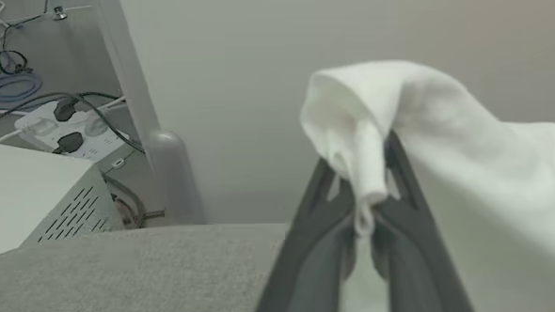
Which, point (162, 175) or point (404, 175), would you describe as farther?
point (162, 175)

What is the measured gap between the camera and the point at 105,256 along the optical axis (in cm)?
30.0

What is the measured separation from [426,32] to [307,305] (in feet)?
1.209

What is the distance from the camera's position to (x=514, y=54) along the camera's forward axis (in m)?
0.382

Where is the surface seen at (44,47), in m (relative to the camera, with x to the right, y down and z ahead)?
(-0.583, -0.278, 1.224)

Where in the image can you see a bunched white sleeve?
(525, 203)

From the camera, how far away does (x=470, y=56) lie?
39.3 cm

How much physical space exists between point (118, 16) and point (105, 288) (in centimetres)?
27.0

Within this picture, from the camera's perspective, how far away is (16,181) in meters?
0.612

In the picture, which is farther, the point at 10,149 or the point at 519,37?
the point at 10,149

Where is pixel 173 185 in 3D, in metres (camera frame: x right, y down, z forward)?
(-0.122, 0.033, 0.578)

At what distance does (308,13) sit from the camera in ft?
1.308

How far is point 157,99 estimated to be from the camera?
50.7 centimetres

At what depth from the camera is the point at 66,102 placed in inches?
36.68

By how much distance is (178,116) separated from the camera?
51.7 centimetres

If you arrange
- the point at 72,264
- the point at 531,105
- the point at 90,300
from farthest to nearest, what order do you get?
1. the point at 531,105
2. the point at 72,264
3. the point at 90,300

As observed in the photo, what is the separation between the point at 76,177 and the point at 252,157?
0.237m

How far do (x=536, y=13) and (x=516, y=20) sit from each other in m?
0.017
